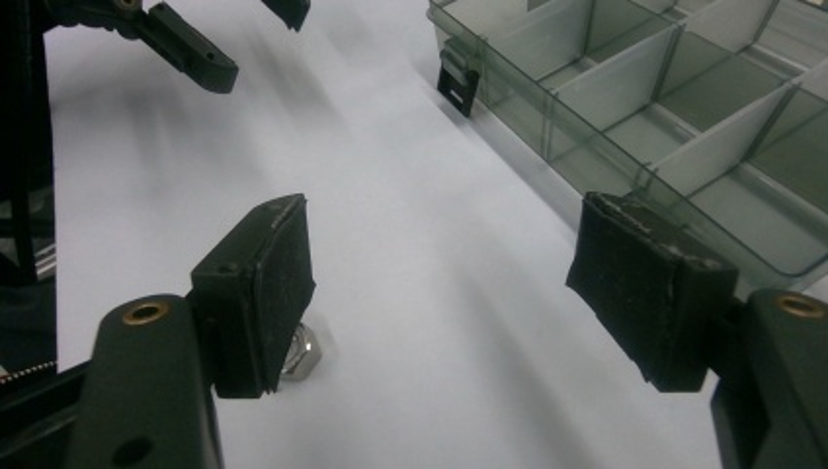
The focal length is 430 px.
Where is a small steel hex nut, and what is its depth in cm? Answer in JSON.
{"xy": [303, 358], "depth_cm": 16.6}
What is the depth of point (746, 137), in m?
0.159
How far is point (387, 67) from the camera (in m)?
0.262
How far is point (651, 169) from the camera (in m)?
0.137
